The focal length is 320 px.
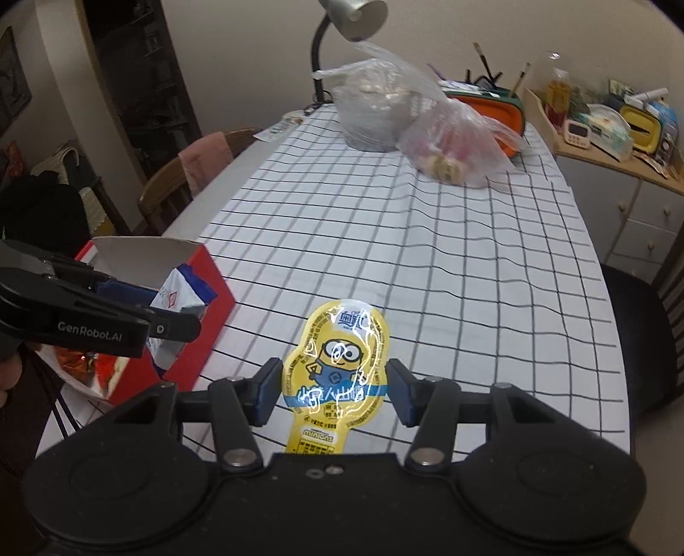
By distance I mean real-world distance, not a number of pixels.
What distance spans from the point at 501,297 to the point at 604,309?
0.16 meters

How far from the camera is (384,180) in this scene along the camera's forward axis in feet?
1.87

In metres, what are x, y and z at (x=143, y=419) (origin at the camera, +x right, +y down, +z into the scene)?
(-0.054, 0.036, 0.072)

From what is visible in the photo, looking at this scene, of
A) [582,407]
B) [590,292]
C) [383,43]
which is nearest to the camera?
[582,407]

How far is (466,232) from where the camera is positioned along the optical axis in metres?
0.45

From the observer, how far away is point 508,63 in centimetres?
67.0

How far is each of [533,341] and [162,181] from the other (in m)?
0.91

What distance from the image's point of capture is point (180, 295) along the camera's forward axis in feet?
0.65

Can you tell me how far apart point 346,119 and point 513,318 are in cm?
55.6

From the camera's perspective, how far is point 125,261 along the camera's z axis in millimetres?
431

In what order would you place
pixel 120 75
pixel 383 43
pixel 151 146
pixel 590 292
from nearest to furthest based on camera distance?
pixel 590 292
pixel 383 43
pixel 120 75
pixel 151 146

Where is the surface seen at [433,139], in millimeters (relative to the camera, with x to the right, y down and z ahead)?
(177, -275, 515)

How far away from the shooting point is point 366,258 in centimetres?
44.3

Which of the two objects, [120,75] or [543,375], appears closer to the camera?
[543,375]

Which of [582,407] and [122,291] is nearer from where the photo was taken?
[122,291]

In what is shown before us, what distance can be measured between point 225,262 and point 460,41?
904mm

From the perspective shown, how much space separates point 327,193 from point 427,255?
240 millimetres

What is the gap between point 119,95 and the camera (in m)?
2.16

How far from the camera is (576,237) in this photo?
1.346 ft

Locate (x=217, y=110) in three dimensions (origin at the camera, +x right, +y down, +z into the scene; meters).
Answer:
(-0.478, -0.727, 1.073)

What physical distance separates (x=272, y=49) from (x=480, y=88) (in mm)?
732

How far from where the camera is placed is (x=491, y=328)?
338mm

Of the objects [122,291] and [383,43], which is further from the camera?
[383,43]
